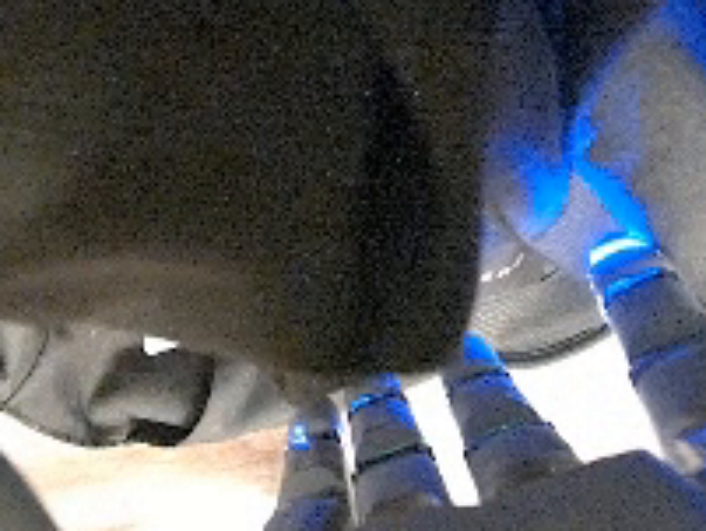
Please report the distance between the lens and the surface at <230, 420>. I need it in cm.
Roughly 35.3 cm.
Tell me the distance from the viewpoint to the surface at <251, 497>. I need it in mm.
Roughly 532 mm.
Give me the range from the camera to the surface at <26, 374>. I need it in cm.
Roughly 27.5 cm.
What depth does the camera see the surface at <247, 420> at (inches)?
Roughly 14.1 in.
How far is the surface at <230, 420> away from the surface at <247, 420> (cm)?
Roughly 0.9 cm.
